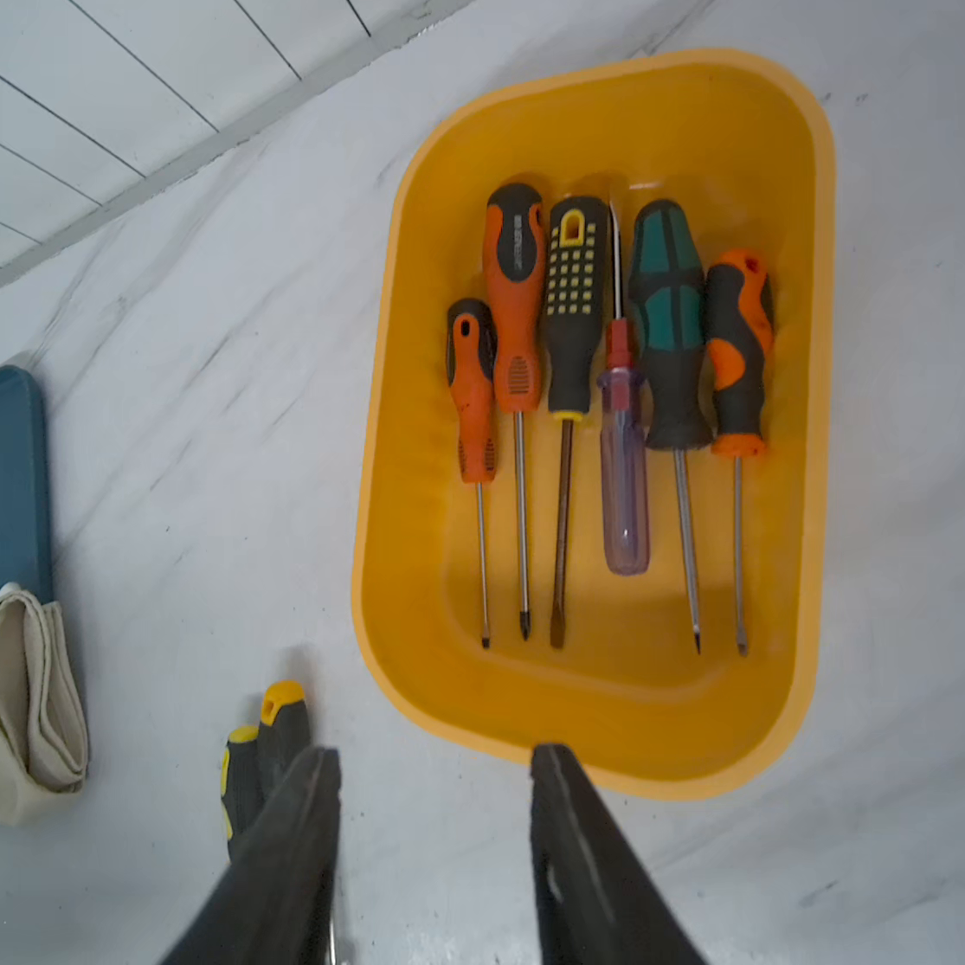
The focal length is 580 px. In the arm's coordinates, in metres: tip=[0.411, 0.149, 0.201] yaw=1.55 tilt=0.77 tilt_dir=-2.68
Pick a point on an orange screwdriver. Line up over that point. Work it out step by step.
Orange screwdriver: pixel (513, 285)
Spot straight below the gripper: (606, 649)
Gap right in the image ≈ -0.029 m
Gap up in the image ≈ 0.151 m
Image right, in the arm's axes = (cos(yaw), sin(yaw)) = (cos(1.55), sin(1.55)) = (0.021, 1.000)
Image up, in the arm's axes = (-sin(yaw), cos(yaw)) = (-1.000, 0.021)
Move = gap right * image right + gap up * image up = -0.029 * (0.021, 1.000) + 0.151 * (-1.000, 0.021) = (-0.152, -0.026) m
New position = tip + move = (0.411, 0.149) + (-0.152, -0.026) = (0.259, 0.123) m
Length of the move = sqrt((-0.152)^2 + (-0.026)^2) = 0.154 m
Lined up before moving (within 0.02 m)? 0.154 >= 0.02, so no
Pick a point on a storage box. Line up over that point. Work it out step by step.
Storage box: pixel (614, 699)
Spot straight below the gripper: (606, 649)
Gap right in the image ≈ 0.002 m
Gap up in the image ≈ -0.018 m
Image right, in the arm's axes = (cos(yaw), sin(yaw)) = (cos(1.55), sin(1.55)) = (0.021, 1.000)
Image up, in the arm's axes = (-sin(yaw), cos(yaw)) = (-1.000, 0.021)
Move = gap right * image right + gap up * image up = 0.002 * (0.021, 1.000) + (-0.018) * (-1.000, 0.021) = (0.018, 0.002) m
New position = tip + move = (0.411, 0.149) + (0.018, 0.002) = (0.429, 0.151) m
Length of the move = sqrt(0.018^2 + 0.002^2) = 0.018 m
Lined up before moving (within 0.02 m)? 0.018 < 0.02, so yes
